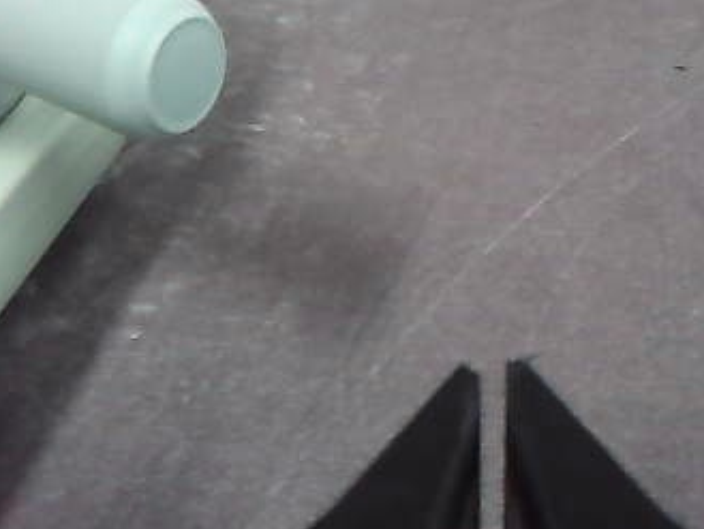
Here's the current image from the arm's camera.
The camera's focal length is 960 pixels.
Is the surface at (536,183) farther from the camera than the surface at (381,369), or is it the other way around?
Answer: surface at (536,183)
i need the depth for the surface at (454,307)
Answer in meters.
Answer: 0.304
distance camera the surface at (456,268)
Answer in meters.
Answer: 0.318
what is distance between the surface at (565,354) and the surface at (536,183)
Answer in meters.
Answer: 0.088
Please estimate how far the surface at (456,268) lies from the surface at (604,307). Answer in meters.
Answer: 0.050
